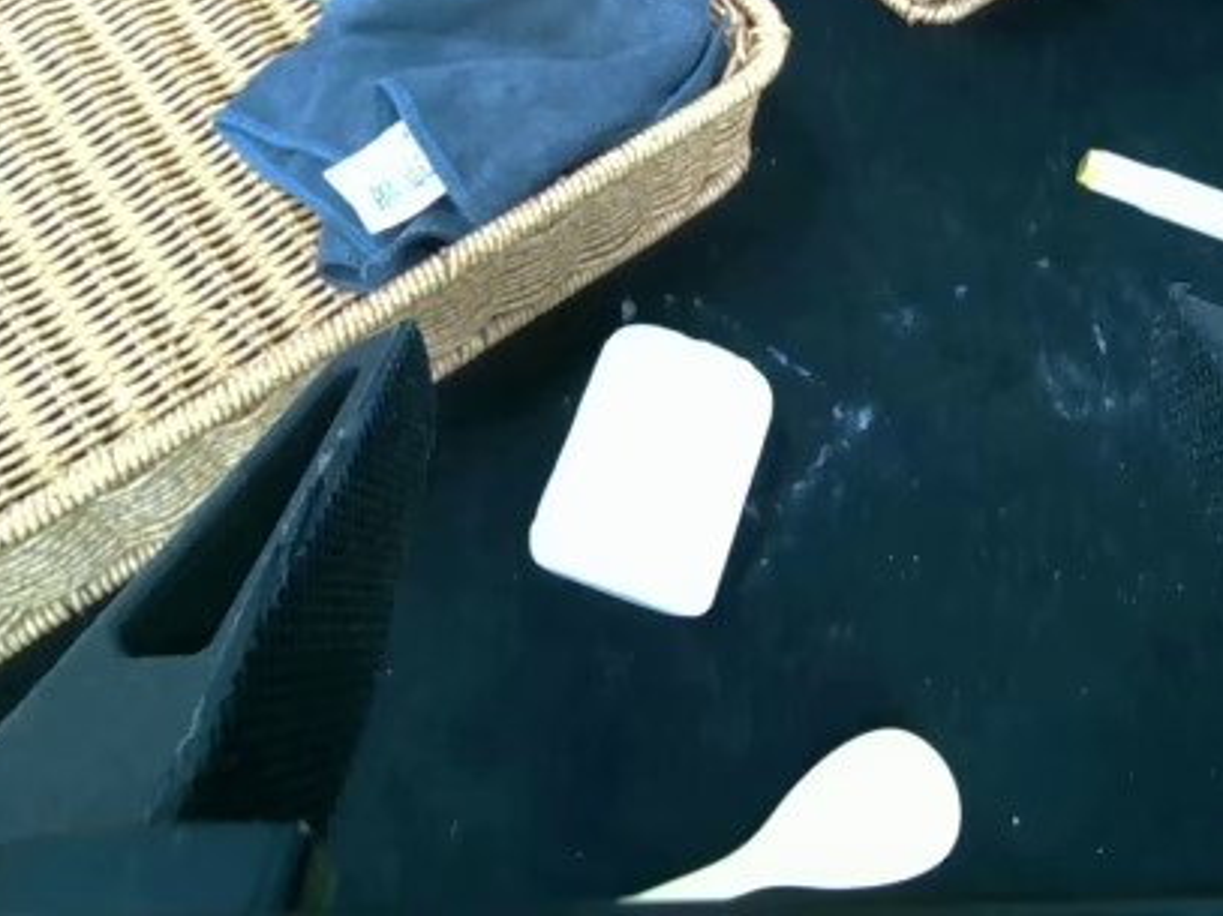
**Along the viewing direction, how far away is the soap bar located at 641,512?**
About 0.298m.

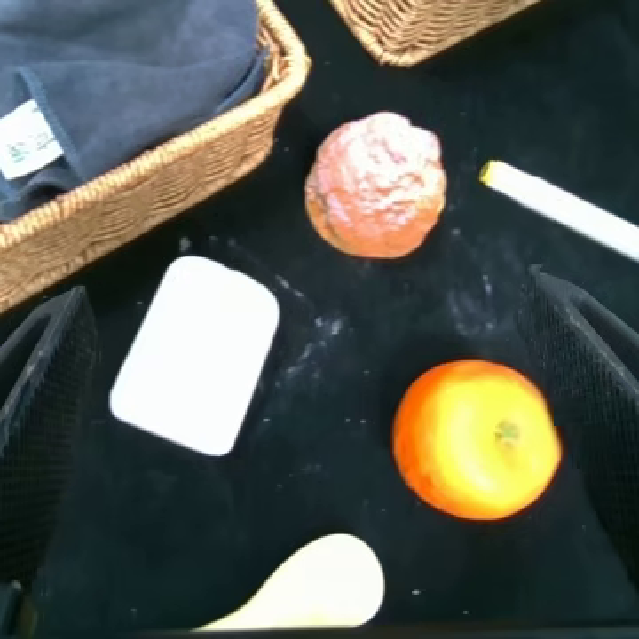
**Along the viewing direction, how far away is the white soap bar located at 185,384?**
About 0.259m.

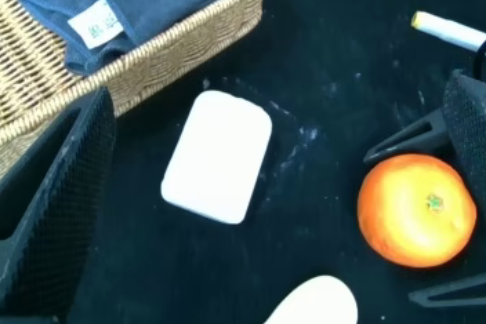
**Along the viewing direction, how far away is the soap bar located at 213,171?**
About 0.301m.

